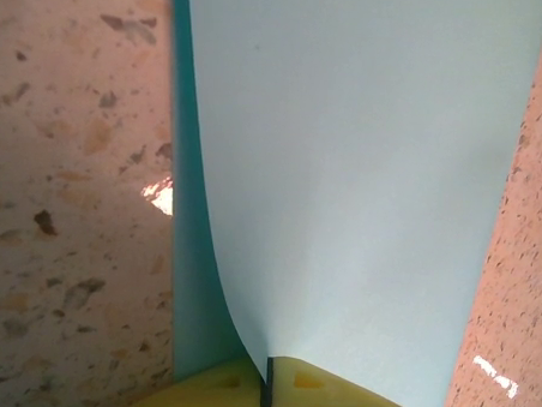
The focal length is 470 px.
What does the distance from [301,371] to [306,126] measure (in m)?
0.042

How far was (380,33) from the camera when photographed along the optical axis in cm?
8.2

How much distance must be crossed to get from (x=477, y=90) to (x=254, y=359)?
0.077m

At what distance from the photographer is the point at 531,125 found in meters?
0.129

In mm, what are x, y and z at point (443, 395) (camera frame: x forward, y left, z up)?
(162, -60, -67)

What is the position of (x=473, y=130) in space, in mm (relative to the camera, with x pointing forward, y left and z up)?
(111, -48, 17)

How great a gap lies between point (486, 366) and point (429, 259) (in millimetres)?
88

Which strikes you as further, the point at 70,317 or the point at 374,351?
the point at 374,351

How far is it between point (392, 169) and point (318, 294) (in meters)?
0.030

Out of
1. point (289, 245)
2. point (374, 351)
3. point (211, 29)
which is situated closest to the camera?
point (211, 29)

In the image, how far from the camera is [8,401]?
0.205ft

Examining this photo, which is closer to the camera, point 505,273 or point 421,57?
point 421,57

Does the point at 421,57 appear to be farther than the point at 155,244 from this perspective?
Yes

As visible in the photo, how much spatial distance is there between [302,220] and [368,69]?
0.029 metres

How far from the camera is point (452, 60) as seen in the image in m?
0.097

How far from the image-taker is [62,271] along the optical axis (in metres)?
0.061

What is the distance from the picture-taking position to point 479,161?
4.63 inches

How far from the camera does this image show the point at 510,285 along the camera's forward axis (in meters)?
0.164

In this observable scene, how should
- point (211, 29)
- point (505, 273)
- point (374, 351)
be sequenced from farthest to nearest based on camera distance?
point (505, 273) > point (374, 351) > point (211, 29)

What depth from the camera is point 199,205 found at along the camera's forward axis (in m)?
0.071

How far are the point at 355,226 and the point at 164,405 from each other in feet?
0.164

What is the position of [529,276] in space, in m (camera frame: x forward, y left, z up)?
(0.173, -0.095, -0.027)

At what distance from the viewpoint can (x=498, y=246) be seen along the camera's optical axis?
0.477 ft
